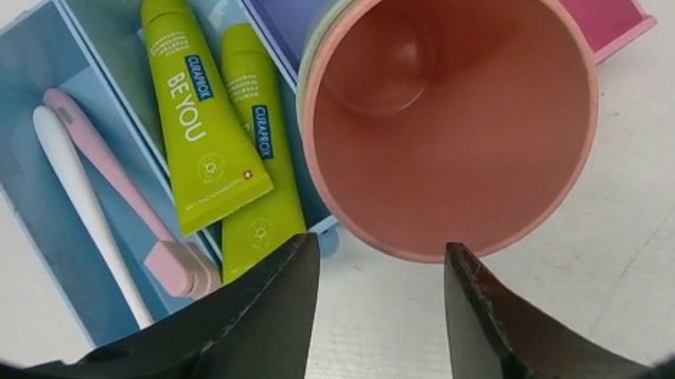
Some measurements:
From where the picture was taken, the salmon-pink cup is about 0.25 m away.
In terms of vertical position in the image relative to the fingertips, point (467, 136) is further up.
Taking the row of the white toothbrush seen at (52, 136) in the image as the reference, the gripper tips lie below it.
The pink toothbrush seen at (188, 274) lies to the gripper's left.
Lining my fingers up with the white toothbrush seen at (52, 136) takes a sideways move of 0.18 m left.
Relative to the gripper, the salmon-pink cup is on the right.
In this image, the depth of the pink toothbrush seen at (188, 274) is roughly 0.24 m.
